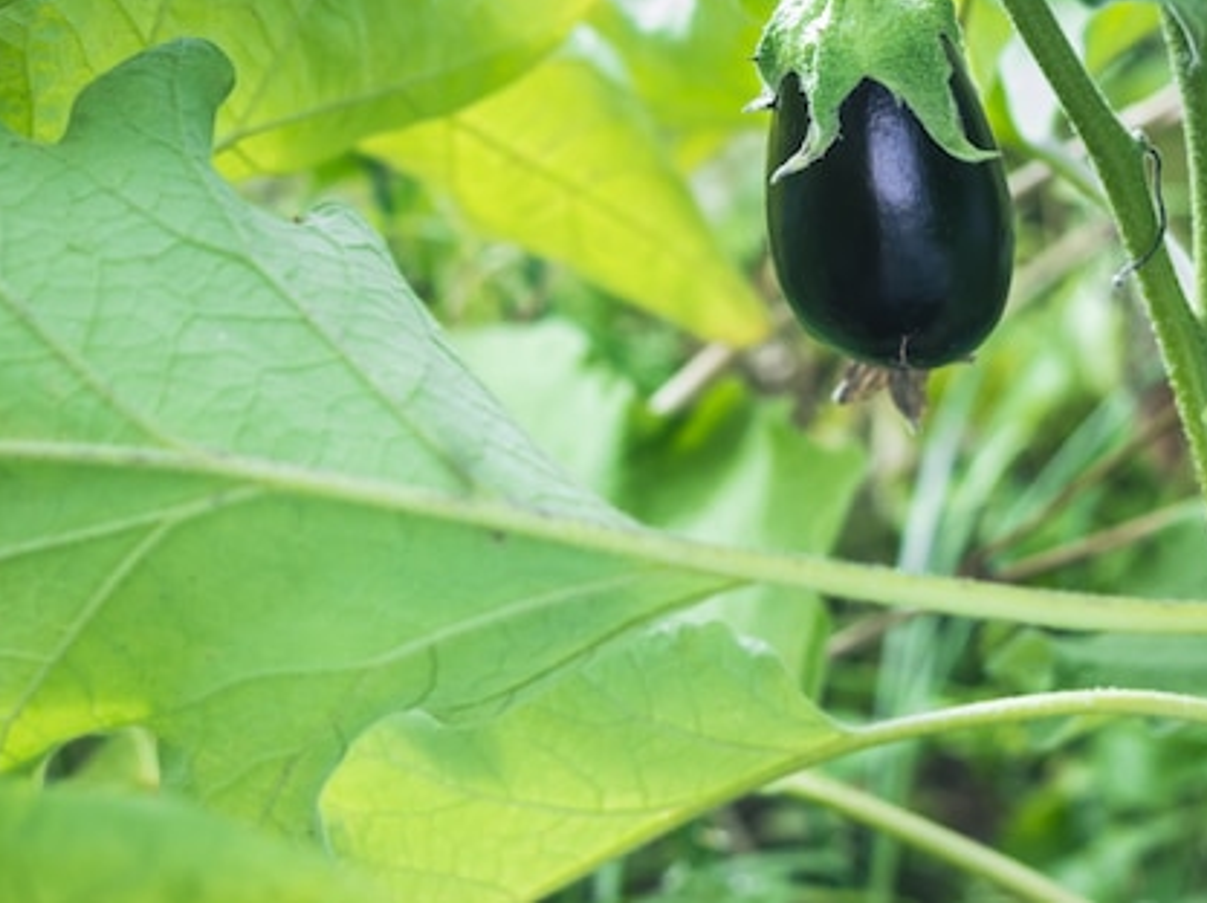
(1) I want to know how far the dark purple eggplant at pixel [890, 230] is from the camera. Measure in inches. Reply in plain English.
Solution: The dark purple eggplant at pixel [890, 230] appears at a camera distance of 32.4 inches.
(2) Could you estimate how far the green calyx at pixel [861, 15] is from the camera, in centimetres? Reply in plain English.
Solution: Along the camera's viewing axis, the green calyx at pixel [861, 15] is 82.1 centimetres out.
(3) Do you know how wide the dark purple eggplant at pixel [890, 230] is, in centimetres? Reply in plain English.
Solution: Edge to edge, the dark purple eggplant at pixel [890, 230] spans 7.0 centimetres.
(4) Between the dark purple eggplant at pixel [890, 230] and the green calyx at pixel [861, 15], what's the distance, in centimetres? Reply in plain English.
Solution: The direct distance between the dark purple eggplant at pixel [890, 230] and the green calyx at pixel [861, 15] works out to 6.0 centimetres.
